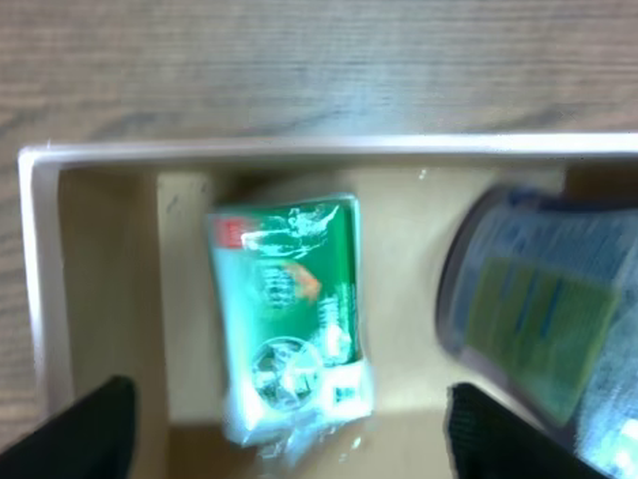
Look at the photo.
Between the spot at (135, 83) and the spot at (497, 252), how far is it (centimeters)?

Roughly 15.8 centimeters

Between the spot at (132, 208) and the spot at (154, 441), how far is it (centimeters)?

Roughly 9.7 centimeters

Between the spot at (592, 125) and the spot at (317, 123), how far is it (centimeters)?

Roughly 12.4 centimeters

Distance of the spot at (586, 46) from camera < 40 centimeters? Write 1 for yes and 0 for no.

1

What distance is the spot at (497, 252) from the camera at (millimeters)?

Roughly 165 millimeters

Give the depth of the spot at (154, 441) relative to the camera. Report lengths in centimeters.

Roughly 17.7 centimeters

